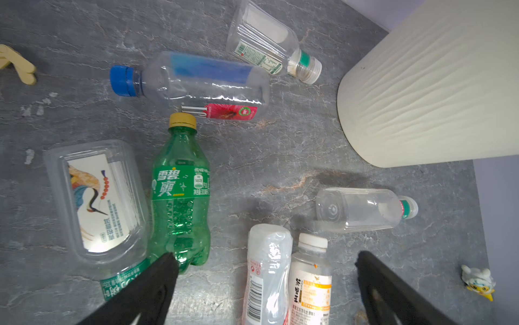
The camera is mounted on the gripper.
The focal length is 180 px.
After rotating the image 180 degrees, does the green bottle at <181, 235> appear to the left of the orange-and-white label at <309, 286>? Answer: No.
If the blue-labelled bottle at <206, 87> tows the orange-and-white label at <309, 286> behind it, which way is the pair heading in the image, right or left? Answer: Left.
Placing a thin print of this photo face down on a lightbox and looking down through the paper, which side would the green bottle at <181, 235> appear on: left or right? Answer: Right.
